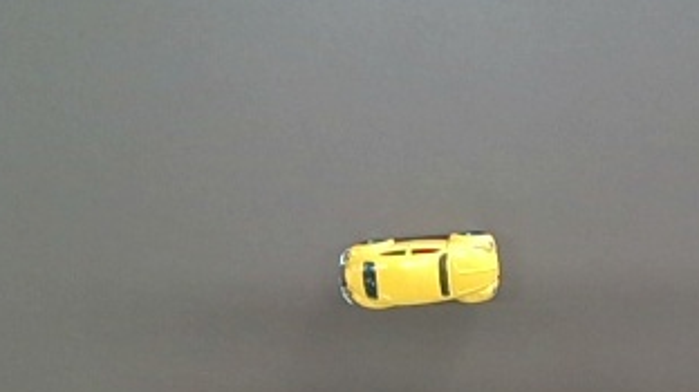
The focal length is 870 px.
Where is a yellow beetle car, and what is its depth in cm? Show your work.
Position in the image: (397, 272)
Endpoints: (340, 274), (499, 266)
Size in pixels = sqrt((499 - 340)**2 + (274 - 266)**2) = 159 px
Actual size ~ 10.8 cm
Depth = focal length * actual size / size in pixels = 870 * 10.8 / 159 = 59.1 cm
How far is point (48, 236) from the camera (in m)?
0.610
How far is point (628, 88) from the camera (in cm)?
59.4
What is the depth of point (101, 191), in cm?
60.4
